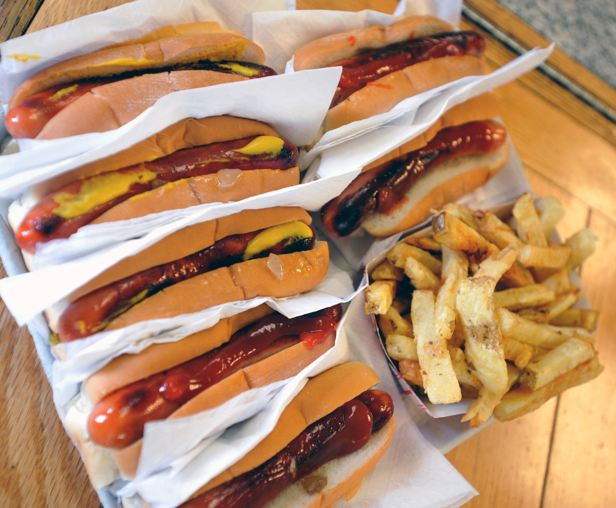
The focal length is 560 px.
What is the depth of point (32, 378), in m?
0.298
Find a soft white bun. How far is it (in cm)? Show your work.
Location: (438, 190)
Endpoints: (367, 231), (508, 148)
Size in the image = √((508 - 367)² + (231 - 148)²) = 164 px
True size ≈ 10.4 cm
Distance from the camera = focal length · true size / size in the image = 560 · 10.4 / 164 = 35.5 cm
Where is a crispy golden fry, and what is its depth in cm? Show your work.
Location: (483, 332)
Endpoints: (470, 278), (495, 391)
Size in the image = √((495 - 470)² + (391 - 278)²) = 116 px
True size ≈ 5.8 cm
Distance from the camera = focal length · true size / size in the image = 560 · 5.8 / 116 = 28.0 cm
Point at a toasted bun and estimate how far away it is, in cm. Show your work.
Location: (140, 60)
Endpoints: (16, 89), (256, 45)
Size in the image = √((256 - 16)² + (89 - 45)²) = 244 px
True size ≈ 12.5 cm
Distance from the camera = focal length · true size / size in the image = 560 · 12.5 / 244 = 28.7 cm
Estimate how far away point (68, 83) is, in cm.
28.1
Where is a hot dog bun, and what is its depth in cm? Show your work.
Location: (216, 278)
Endpoints: (46, 313), (325, 246)
Size in the image = √((325 - 46)² + (313 - 246)²) = 287 px
True size ≈ 13.8 cm
Distance from the camera = focal length · true size / size in the image = 560 · 13.8 / 287 = 26.9 cm
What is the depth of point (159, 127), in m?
0.269
